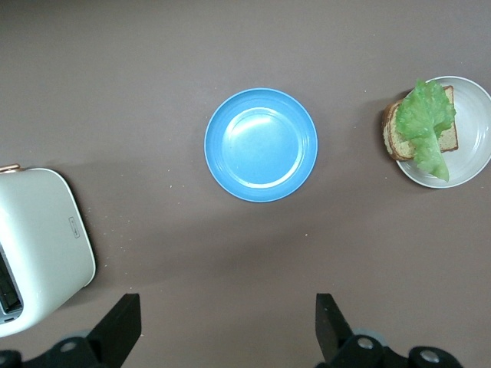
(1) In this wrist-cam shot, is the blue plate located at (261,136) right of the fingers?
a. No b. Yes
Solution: b. Yes
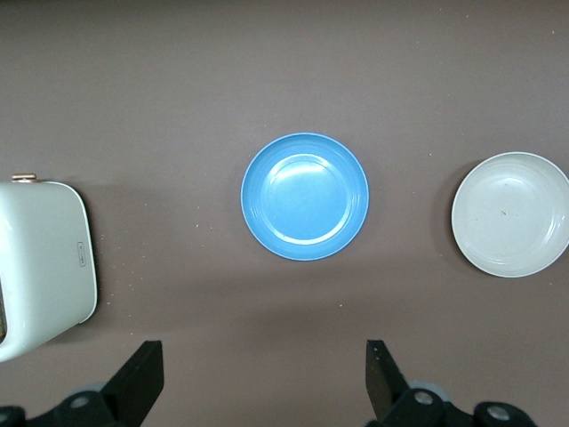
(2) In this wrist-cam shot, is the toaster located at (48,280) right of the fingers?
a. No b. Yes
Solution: a. No
